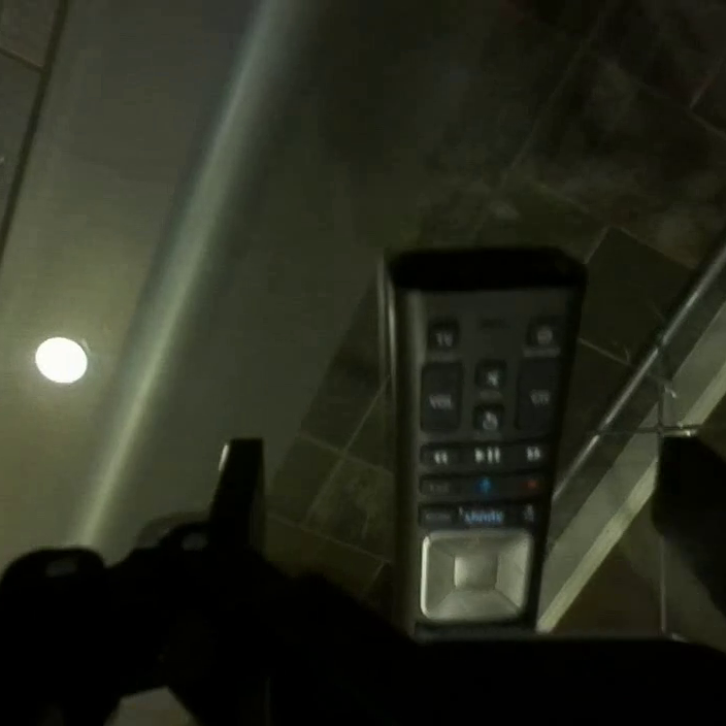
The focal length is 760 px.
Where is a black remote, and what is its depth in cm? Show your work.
Location: (485, 302)
Endpoints: (394, 445), (556, 441)
Size in pixels = √((556 − 394)² + (445 − 441)²) = 162 px
Real size ≈ 4.5 cm
Depth = focal length × real size ÷ size in pixels = 760 × 4.5 ÷ 162 = 21.1 cm
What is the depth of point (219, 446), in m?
0.249
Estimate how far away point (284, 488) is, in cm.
25.6
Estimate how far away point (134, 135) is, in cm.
20.5
